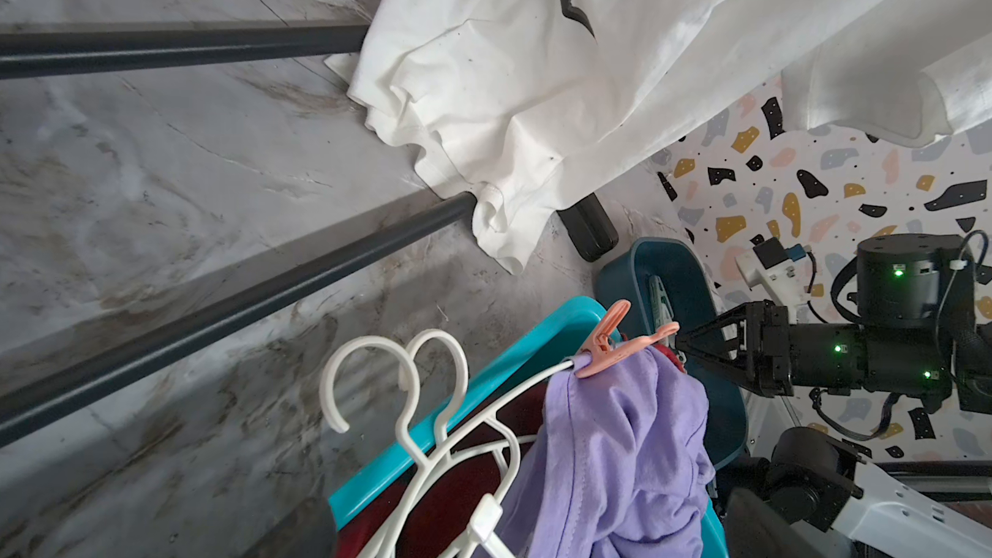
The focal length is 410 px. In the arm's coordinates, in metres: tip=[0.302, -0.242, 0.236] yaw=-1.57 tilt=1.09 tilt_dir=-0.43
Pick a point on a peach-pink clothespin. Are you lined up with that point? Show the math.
Peach-pink clothespin: at (608, 354)
Where the gripper would land if lowered vertically: (305, 509)
Gap right in the image ≈ 0.132 m
Gap up in the image ≈ 0.083 m
Image right, in the arm's axes = (cos(yaw), sin(yaw)) = (cos(-1.57), sin(-1.57)) = (0.001, -1.000)
Image up, in the arm's axes = (-sin(yaw), cos(yaw)) = (1.000, 0.001)
Move = gap right * image right + gap up * image up = 0.132 * (0.001, -1.000) + 0.083 * (1.000, 0.001) = (0.083, -0.132) m
Target = tip + move = (0.302, -0.242) + (0.083, -0.132) = (0.385, -0.374) m
Distance to move = sqrt(0.083^2 + (-0.132)^2) = 0.156 m
Lined up (within 0.02 m)? 0.156 >= 0.02, so no
